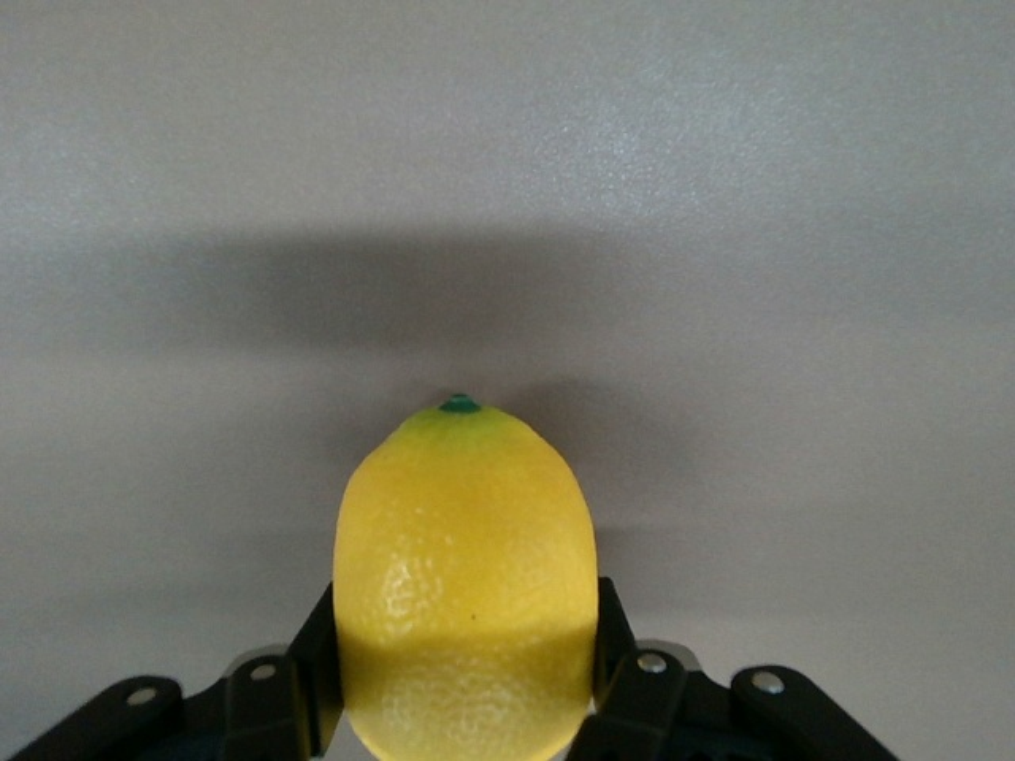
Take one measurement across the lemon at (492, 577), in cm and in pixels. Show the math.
True span ≈ 5.6 cm
Endpoints: (333, 577), (597, 577)
Apparent span = 597 − 333 = 264 px
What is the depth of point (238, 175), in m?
0.14
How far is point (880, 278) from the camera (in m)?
0.15
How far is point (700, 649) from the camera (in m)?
0.17
